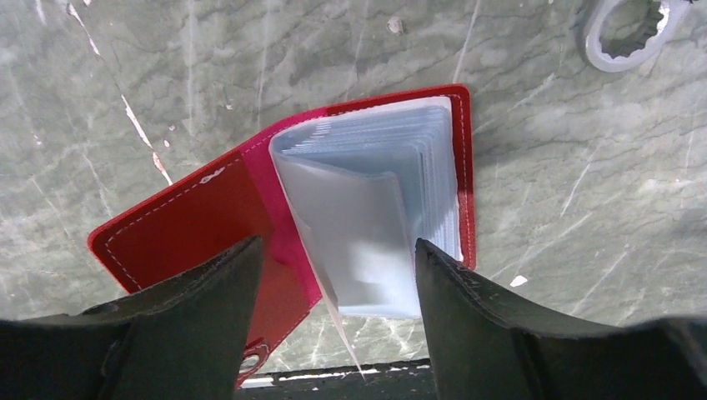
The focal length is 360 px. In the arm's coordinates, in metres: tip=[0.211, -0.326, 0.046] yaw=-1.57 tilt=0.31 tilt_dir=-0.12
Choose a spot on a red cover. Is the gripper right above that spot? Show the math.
Red cover: at (224, 206)
Where the gripper would land: (337, 239)
Gap right in the image ≈ -0.041 m
Gap up in the image ≈ 0.022 m
Image right, in the arm's axes = (cos(yaw), sin(yaw)) = (cos(-1.57), sin(-1.57)) = (0.001, -1.000)
Image up, in the arm's axes = (-sin(yaw), cos(yaw)) = (1.000, 0.001)
Move = gap right · image right + gap up · image up = -0.041 · (0.001, -1.000) + 0.022 · (1.000, 0.001) = (0.022, 0.041) m
New position = tip + move = (0.211, -0.326) + (0.022, 0.041) = (0.233, -0.285) m
Distance to move = √(0.022² + 0.041²) = 0.047 m
Lined up (within 0.02 m)? 0.047 ≥ 0.02, so no
